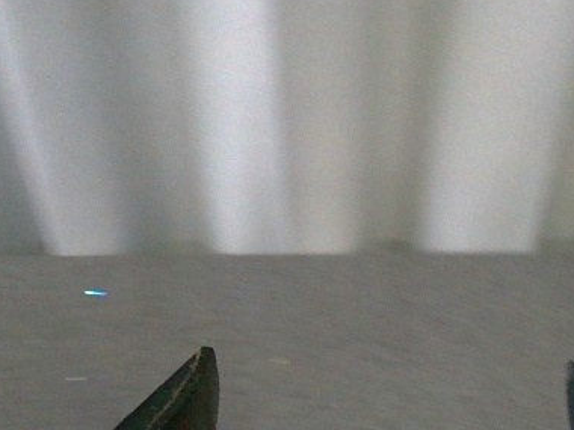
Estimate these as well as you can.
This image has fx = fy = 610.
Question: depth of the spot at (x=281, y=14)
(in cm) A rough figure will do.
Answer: Its depth is about 40 centimetres.

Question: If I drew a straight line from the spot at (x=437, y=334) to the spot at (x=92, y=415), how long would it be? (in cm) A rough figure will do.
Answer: Approximately 25 centimetres.

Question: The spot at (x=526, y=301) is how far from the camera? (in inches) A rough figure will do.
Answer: 19 inches or so.

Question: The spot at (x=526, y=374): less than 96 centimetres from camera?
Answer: Yep.

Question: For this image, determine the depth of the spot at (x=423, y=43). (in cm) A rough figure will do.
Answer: About 44 centimetres from the camera.

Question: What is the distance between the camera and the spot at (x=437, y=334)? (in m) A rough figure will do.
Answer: Close to 0.45 metres.

